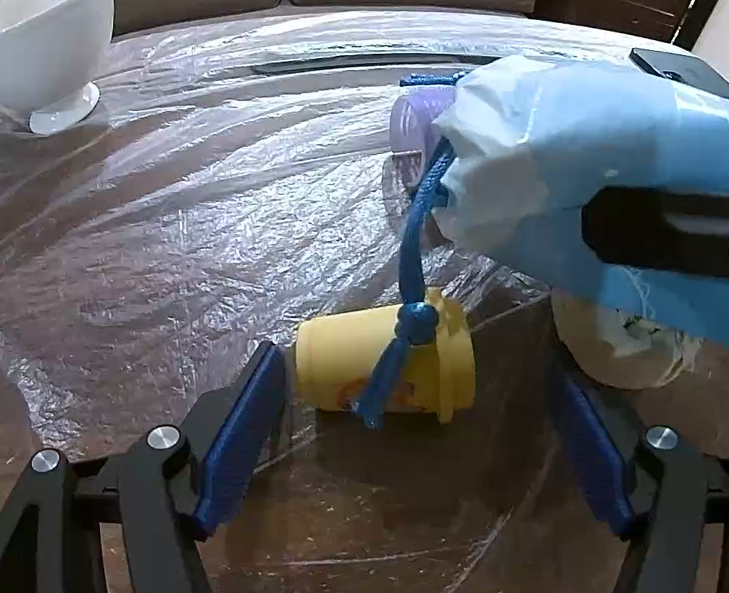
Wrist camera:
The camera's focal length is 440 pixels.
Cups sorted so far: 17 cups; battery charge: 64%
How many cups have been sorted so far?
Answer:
17 cups
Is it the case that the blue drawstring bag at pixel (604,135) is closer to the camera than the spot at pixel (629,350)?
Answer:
yes
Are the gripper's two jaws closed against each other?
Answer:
No, they are spread apart.
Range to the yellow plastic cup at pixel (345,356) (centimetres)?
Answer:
The yellow plastic cup at pixel (345,356) sits about 10.6cm away.
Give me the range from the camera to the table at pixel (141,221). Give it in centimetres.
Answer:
Roughly 15.3cm from the viewpoint.
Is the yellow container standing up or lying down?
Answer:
Lying on its side
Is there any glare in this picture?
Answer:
Yes, bright reflections show on the clear plastic covering the table.
